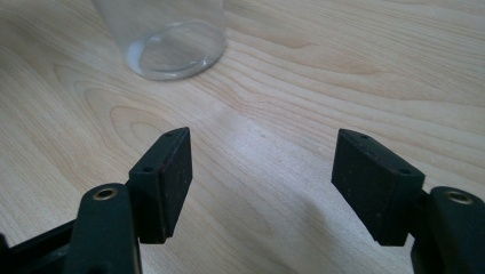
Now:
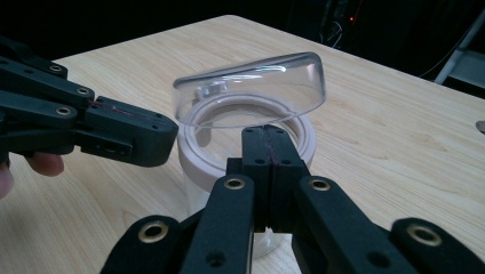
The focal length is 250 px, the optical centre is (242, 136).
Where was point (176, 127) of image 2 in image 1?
moved
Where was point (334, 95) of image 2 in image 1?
out of view
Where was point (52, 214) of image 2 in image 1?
out of view
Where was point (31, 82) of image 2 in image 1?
out of view
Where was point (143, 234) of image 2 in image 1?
on the gripper
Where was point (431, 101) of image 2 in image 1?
out of view
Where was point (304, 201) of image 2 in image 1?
on the gripper
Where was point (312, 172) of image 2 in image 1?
[258, 7]
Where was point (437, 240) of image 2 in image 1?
on the gripper
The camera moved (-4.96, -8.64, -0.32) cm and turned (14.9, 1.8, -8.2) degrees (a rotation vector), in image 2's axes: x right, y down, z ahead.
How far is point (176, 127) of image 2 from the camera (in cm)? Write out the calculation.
Match in image 1: it moved, so can't triangulate
Depth ≈ 12.2 cm
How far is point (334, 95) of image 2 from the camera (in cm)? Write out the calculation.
Match in image 1: out of view, so can't triangulate
Depth ≈ 35.2 cm
